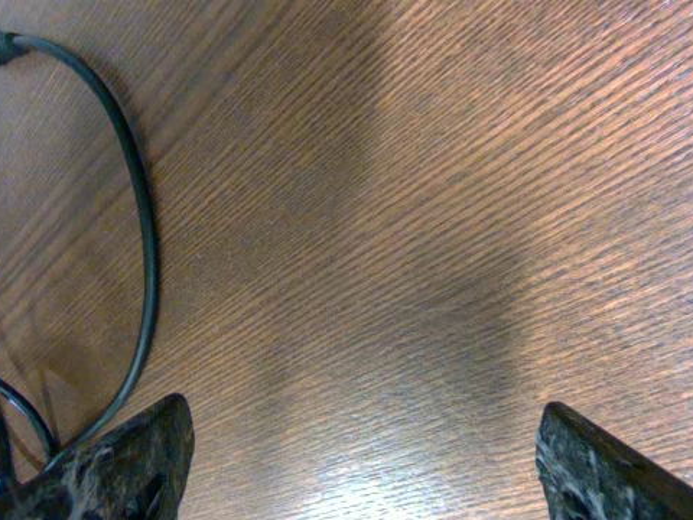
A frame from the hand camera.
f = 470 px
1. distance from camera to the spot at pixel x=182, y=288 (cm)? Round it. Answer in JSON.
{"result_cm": 20}
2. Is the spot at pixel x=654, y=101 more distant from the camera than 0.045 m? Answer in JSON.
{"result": true}
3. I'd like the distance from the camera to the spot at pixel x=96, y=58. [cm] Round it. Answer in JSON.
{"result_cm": 20}
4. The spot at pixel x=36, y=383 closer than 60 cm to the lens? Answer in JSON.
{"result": true}
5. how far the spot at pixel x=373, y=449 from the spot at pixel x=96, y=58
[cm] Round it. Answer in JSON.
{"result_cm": 19}
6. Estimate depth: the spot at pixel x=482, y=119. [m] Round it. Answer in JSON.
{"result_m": 0.12}
